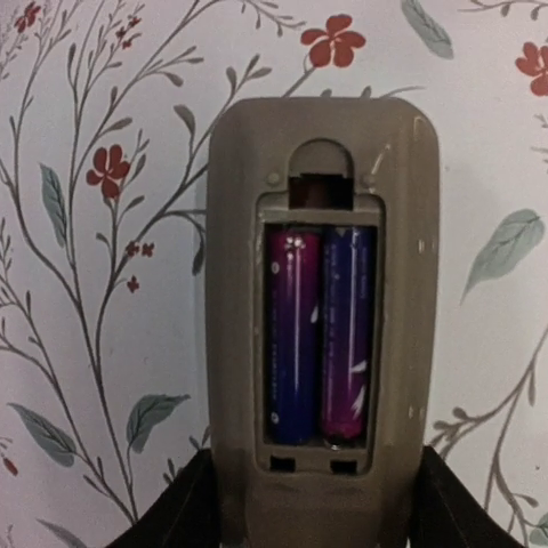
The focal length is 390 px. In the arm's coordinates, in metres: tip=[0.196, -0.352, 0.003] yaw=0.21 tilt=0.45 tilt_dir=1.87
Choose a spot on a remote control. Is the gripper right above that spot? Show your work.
Remote control: pixel (315, 160)
Spot straight below the gripper: (313, 466)
Error right in the picture: about 0.002 m
Error up in the picture: about 0.072 m
Picture right, in the arm's axes = (cos(yaw), sin(yaw)) = (cos(0.21), sin(0.21)) = (0.978, 0.208)
Picture up, in the arm's axes = (-sin(yaw), cos(yaw)) = (-0.208, 0.978)
Move = error right * picture right + error up * picture up = 0.002 * (0.978, 0.208) + 0.072 * (-0.208, 0.978) = (-0.013, 0.071) m
New position = tip + move = (0.196, -0.352) + (-0.013, 0.071) = (0.183, -0.281) m
Distance to move = sqrt((-0.013)^2 + 0.071^2) = 0.072 m
Lined up (within 0.02 m)? 0.072 >= 0.02, so no
